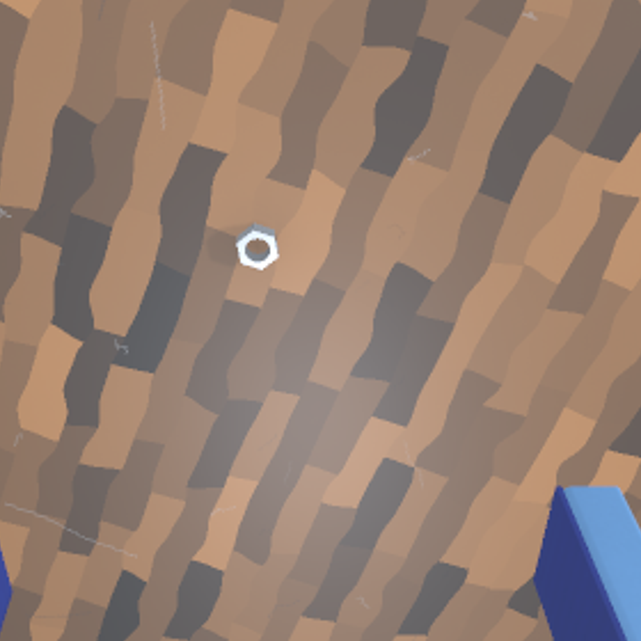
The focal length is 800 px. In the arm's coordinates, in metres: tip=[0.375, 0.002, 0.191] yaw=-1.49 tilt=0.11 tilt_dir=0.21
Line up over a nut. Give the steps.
Nut: pixel (252, 257)
Going straight down, the gripper lands at: (275, 273)
Gap right in the image ≈ -0.005 m
Gap up in the image ≈ 0.006 m
Image right, in the arm's axes = (cos(yaw), sin(yaw)) = (cos(-1.49), sin(-1.49)) = (0.081, -0.997)
Image up, in the arm's axes = (-sin(yaw), cos(yaw)) = (0.997, 0.081)
Move = gap right × image right + gap up × image up = -0.005 × (0.081, -0.997) + 0.006 × (0.997, 0.081) = (0.006, 0.005) m
Goal = tip + move = (0.375, 0.002) + (0.006, 0.005) = (0.381, 0.007) m
Distance to move = √(0.006² + 0.005²) = 0.008 m
Lined up to begin with (within 0.02 m)? 0.008 < 0.02, so yes
